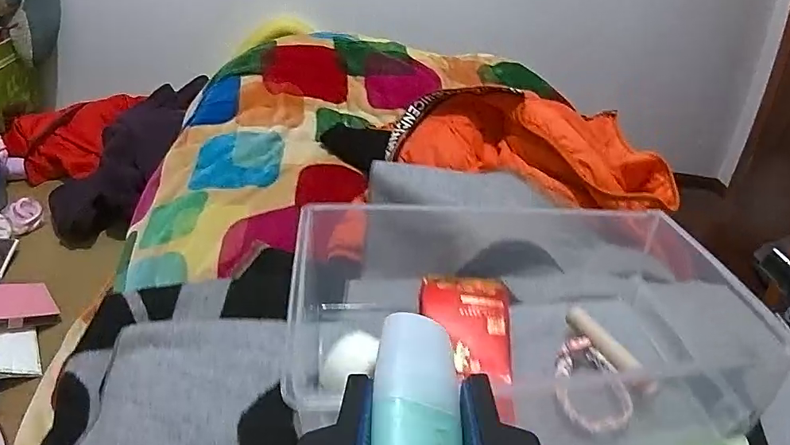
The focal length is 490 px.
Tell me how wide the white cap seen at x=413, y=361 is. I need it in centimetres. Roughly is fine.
That'd be about 2 cm.
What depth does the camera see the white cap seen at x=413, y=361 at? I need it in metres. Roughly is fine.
0.11 m or so.
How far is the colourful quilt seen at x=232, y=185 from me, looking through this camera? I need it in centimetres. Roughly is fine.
It's about 60 cm away.
